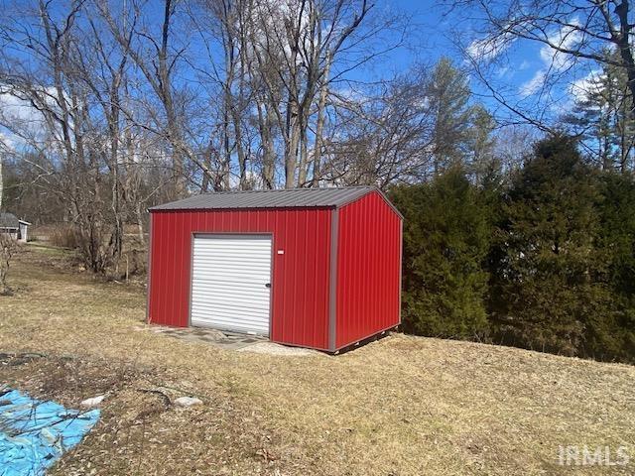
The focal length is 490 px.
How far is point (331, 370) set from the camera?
20.5 feet

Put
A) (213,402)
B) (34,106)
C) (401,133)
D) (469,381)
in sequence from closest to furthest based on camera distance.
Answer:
(213,402), (469,381), (401,133), (34,106)

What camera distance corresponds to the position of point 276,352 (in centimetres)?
707

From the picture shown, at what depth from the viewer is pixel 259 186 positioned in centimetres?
1753

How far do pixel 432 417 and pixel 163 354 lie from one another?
3665 millimetres

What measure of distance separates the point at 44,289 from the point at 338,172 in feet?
30.2

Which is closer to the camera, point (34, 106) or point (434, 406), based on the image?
point (434, 406)

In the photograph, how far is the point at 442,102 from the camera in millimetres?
17109

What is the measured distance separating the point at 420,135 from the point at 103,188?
1180cm

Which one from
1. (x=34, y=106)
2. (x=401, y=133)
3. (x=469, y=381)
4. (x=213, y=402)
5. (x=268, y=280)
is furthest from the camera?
(x=34, y=106)

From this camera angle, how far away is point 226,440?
12.7ft

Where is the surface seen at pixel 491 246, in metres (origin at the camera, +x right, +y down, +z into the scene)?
(3.26, 0.16, 9.25)

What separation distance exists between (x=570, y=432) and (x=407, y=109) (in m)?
12.4

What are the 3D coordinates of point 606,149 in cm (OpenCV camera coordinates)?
(1329, -408, 2270)

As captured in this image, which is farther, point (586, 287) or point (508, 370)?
point (586, 287)

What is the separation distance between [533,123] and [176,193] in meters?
12.2

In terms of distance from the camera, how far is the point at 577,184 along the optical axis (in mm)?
8594

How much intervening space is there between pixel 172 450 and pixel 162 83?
15932mm

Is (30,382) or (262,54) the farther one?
(262,54)

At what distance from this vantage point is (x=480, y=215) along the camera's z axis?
9102 mm

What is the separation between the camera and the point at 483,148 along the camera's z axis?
78.9 feet

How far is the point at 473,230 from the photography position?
905 centimetres

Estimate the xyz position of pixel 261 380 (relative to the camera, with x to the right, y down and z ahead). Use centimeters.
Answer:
(-63, 161, 558)
